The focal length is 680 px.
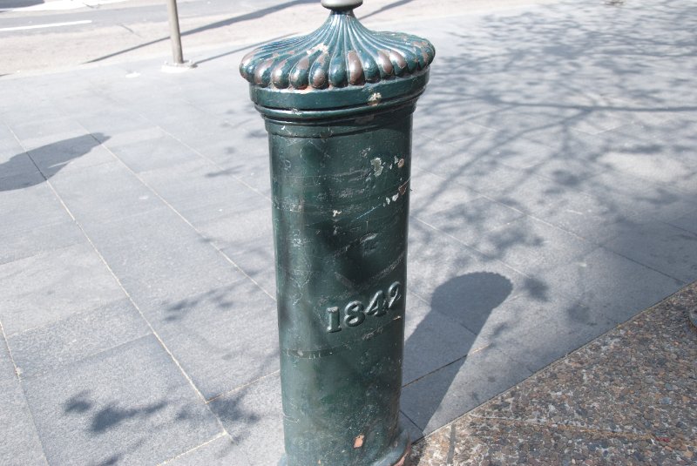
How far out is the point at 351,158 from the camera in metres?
2.44

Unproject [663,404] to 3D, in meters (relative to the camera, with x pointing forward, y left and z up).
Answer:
(3.61, -1.67, -0.91)

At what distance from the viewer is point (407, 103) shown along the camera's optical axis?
2.48 m

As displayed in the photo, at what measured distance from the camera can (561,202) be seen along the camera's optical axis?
6059 millimetres

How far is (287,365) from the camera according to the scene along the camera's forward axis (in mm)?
2781

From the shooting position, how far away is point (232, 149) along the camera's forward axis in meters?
7.64

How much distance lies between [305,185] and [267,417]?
1.68 m

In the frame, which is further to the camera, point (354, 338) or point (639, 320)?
point (639, 320)

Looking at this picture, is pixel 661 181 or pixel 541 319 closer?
pixel 541 319

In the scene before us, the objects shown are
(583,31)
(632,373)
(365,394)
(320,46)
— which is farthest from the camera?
(583,31)

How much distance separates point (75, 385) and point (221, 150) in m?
4.13

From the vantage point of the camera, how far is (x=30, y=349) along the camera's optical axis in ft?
14.0

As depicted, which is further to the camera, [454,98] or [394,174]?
[454,98]

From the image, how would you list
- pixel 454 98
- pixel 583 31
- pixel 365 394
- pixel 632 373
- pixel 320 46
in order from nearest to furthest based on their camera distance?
pixel 320 46 < pixel 365 394 < pixel 632 373 < pixel 454 98 < pixel 583 31

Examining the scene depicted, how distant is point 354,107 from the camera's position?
2.31m

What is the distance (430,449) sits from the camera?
340cm

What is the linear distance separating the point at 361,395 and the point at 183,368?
5.27ft

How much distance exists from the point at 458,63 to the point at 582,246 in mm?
6529

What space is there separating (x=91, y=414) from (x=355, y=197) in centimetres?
217

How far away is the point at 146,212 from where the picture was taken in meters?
6.13

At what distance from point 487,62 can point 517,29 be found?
334 cm

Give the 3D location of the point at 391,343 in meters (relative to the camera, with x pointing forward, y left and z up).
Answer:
(2.86, -0.18, -0.46)

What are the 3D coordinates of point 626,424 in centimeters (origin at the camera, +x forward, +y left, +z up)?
(348, -142, -98)
